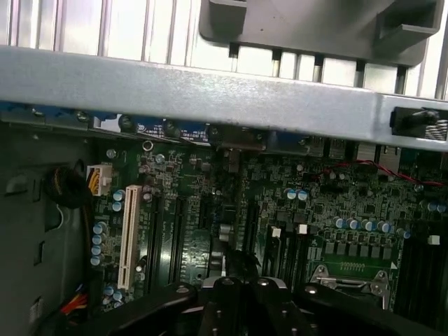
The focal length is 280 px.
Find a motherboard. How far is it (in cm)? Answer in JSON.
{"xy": [329, 220], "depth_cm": 24.2}
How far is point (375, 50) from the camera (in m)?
0.251
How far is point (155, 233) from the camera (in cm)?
23.7
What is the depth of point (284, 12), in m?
0.246
